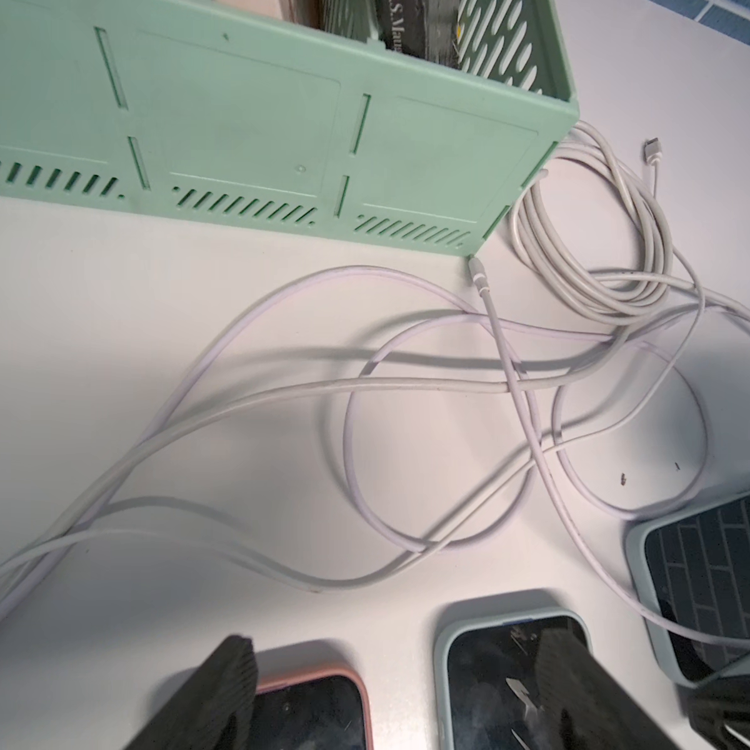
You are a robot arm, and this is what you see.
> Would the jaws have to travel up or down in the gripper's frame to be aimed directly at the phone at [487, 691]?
Down
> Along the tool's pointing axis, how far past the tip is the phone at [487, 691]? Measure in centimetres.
4.1 centimetres
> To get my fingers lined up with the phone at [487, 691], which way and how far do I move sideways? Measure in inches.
Right: 1.5 inches
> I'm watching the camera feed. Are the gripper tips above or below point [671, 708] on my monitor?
Above
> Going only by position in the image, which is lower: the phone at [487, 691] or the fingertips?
The phone at [487, 691]
